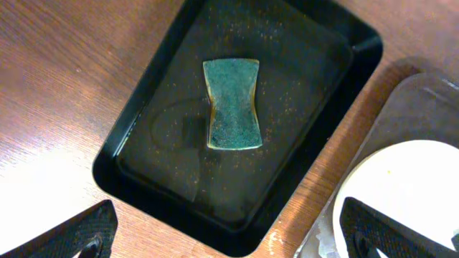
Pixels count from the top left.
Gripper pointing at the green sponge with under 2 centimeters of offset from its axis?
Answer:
Yes
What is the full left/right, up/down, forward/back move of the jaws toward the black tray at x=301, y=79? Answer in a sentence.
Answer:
It needs 8.1 centimeters right, 0.8 centimeters up and 19.1 centimeters forward.
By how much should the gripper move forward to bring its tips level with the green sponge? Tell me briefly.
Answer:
Close to 14.7 centimeters.
